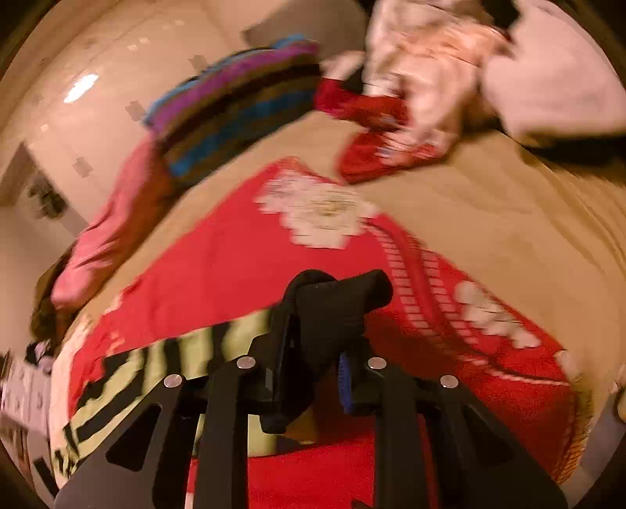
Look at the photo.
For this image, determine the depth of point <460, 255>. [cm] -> Looks like 17.8 cm.
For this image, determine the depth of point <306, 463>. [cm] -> Looks like 12.1 cm.
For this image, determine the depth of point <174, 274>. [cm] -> Looks like 36.3 cm.
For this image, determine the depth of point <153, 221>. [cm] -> Looks like 68.6 cm.
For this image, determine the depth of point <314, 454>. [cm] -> Looks like 12.4 cm.
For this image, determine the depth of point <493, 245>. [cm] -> Looks like 16.7 cm.
